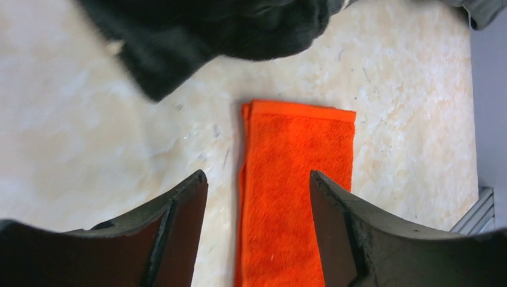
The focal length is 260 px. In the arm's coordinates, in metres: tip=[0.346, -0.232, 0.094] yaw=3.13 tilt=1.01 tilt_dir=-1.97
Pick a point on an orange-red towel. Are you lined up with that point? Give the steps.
Orange-red towel: pixel (300, 134)
Going straight down, the gripper lands at: (207, 168)
Error right in the image ≈ 0.090 m
Error up in the image ≈ 0.031 m
Image right, in the arm's axes = (cos(yaw), sin(yaw)) = (cos(3.13), sin(3.13)) = (-1.000, 0.012)
Image up, in the arm's axes = (-sin(yaw), cos(yaw)) = (-0.012, -1.000)
Move = error right × image right + error up × image up = 0.090 × (-1.000, 0.012) + 0.031 × (-0.012, -1.000) = (-0.090, -0.030) m
Goal = tip + move = (0.346, -0.232) + (-0.090, -0.030) = (0.256, -0.262) m
Distance to move = √((-0.090)² + (-0.030)²) = 0.095 m
Lined up (within 0.02 m)? 0.095 ≥ 0.02, so no
